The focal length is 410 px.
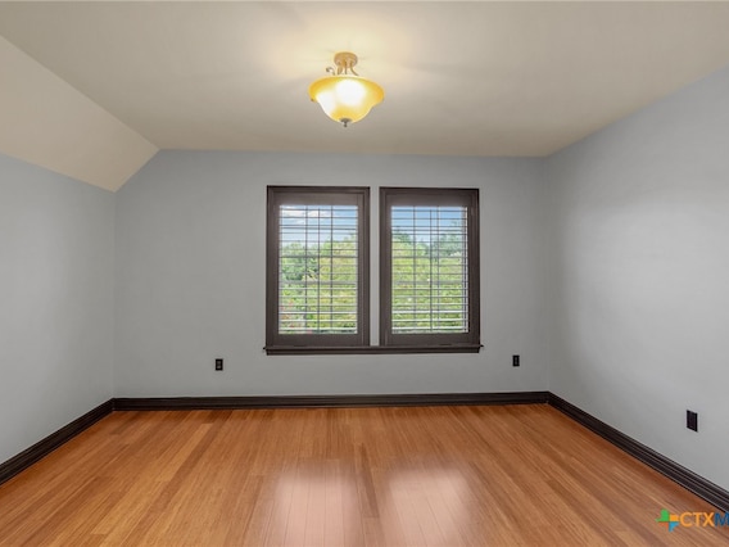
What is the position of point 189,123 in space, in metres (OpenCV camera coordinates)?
(-1.34, -1.15, 3.10)

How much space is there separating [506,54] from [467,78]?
302mm

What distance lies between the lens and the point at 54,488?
2.40 metres

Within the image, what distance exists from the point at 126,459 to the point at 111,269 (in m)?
1.77

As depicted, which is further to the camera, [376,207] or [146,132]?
[376,207]

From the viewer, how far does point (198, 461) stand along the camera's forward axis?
2761mm

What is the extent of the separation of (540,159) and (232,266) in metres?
3.22

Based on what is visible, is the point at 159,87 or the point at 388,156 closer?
the point at 159,87

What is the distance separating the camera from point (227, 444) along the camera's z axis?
3.03 m

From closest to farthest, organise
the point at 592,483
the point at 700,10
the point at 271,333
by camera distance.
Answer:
the point at 700,10 → the point at 592,483 → the point at 271,333

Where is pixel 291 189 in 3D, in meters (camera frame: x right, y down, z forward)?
(-0.70, -0.81, 3.91)

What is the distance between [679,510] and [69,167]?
179 inches

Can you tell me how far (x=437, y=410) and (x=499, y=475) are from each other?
128 cm

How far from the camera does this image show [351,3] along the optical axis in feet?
5.62

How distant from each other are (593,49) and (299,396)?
3.42 m

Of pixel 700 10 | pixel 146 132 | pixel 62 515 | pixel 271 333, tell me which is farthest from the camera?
pixel 271 333

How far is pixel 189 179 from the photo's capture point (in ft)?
12.5

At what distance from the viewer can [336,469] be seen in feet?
8.72

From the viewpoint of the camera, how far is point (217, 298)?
3841mm

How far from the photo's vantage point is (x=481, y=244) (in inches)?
161

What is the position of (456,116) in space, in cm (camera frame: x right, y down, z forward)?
(67, -115, 301)

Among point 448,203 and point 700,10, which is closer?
point 700,10

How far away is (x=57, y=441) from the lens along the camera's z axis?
9.74ft
